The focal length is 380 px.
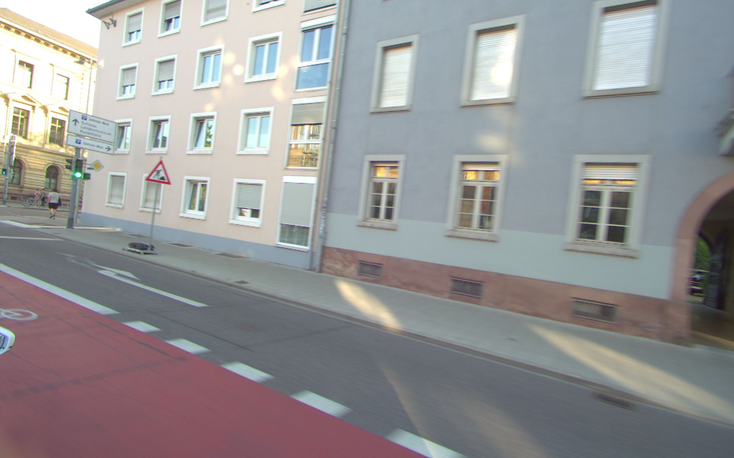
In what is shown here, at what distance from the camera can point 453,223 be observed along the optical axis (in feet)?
33.5

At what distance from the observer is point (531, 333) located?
24.4 ft

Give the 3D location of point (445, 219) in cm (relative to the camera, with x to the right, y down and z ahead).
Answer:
(207, -52, 1024)

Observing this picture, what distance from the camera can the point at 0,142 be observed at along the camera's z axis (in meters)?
36.0

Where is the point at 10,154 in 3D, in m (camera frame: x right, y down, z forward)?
(-32.79, -7.50, 34.56)

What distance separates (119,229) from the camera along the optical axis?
61.9ft

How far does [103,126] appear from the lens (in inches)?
696

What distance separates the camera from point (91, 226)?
777 inches

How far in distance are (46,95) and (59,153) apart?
5.65 metres

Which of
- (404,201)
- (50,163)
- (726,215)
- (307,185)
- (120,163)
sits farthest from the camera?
(50,163)

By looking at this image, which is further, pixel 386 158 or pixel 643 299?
pixel 386 158

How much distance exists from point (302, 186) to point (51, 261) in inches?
277

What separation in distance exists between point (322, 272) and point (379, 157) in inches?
158

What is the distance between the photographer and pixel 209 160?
1557cm

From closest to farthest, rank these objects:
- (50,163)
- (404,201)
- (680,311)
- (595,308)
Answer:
(680,311) → (595,308) → (404,201) → (50,163)

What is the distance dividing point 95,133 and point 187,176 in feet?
17.7

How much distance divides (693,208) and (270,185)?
11.9m

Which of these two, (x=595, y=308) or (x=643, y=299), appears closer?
(x=643, y=299)

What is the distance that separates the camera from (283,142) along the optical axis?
44.5 feet

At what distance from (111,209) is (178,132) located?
6223 mm

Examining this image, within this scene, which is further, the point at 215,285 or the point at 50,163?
the point at 50,163

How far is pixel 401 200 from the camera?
11.0m

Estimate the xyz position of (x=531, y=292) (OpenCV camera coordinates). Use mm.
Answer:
(3887, 1235, 9021)
